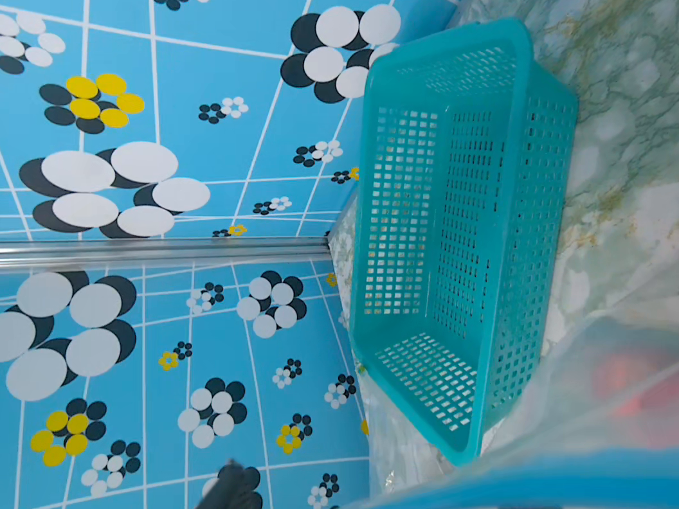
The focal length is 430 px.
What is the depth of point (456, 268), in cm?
53.6
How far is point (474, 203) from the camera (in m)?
0.511
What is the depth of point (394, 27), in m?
0.568
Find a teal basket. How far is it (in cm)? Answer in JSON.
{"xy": [469, 114], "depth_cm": 51.4}
